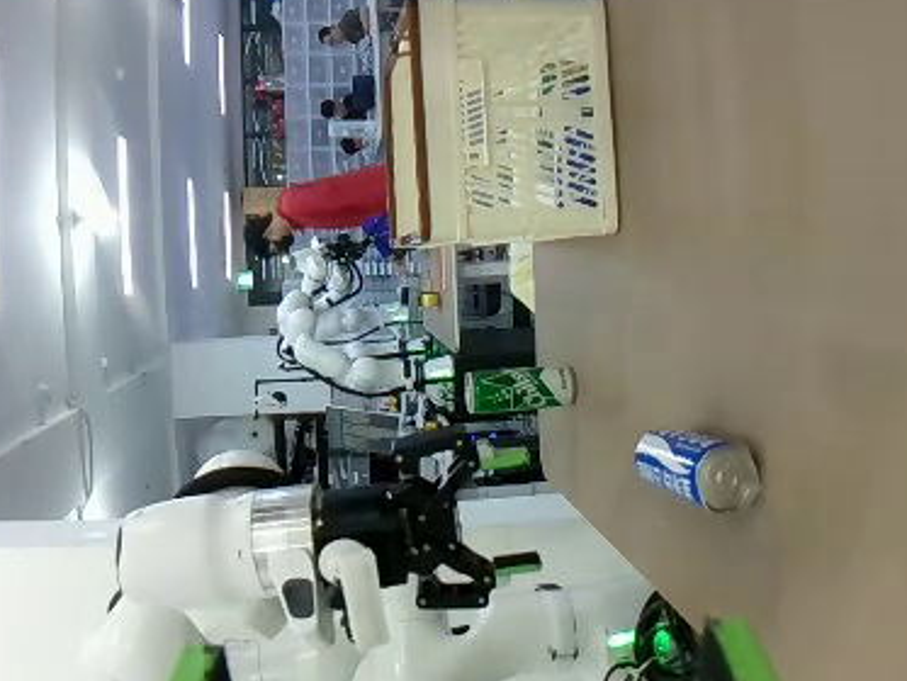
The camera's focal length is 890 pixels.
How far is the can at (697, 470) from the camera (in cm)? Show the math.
True span ≈ 4.5 cm
Edges: (692, 501), (703, 436)
Span in the image = √((703 - 692)² + (501 - 436)²) = 66 px
Distance from the camera = focal length × true span / span in the image = 890 × 4.5 / 66 = 60.7 cm
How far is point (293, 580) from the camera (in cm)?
63.5
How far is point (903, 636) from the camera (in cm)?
40.9
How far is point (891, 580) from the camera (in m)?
0.424
